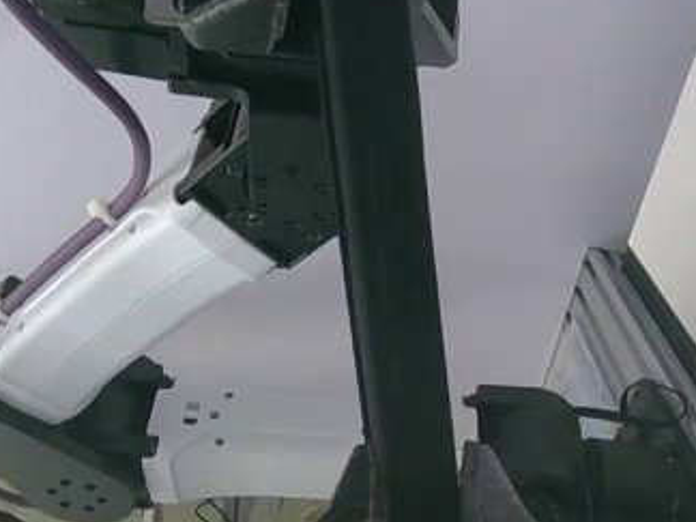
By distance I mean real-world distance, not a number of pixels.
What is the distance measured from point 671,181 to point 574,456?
267 millimetres

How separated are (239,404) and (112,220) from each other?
145 mm

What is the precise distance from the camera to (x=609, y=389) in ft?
2.20

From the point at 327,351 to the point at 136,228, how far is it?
498 millimetres

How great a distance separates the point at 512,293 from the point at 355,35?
71.2 cm

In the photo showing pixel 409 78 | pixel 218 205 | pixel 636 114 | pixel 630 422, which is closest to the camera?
pixel 409 78

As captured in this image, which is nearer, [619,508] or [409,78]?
[409,78]

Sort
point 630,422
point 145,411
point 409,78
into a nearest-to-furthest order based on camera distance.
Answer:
1. point 409,78
2. point 145,411
3. point 630,422

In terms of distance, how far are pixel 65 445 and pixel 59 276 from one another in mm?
88

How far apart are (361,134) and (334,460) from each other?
0.38m

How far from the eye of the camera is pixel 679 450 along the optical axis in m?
0.52

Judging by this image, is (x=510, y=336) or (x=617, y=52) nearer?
(x=617, y=52)

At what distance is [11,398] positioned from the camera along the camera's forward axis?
16.89 inches

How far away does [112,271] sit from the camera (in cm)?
38.4

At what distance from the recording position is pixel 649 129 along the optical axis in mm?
710

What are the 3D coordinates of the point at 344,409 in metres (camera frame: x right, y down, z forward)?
(-0.001, 0.088, 0.496)

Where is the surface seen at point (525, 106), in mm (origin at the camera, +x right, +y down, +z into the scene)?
(149, -128, 705)

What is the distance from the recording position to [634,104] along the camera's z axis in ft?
2.29

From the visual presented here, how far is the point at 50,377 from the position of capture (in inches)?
16.71

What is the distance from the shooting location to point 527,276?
799 mm

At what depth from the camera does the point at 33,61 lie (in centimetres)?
70.7

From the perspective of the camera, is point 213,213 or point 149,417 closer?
point 213,213

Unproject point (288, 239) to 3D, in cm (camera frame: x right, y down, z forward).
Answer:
(-2.3, -0.8, 35.5)
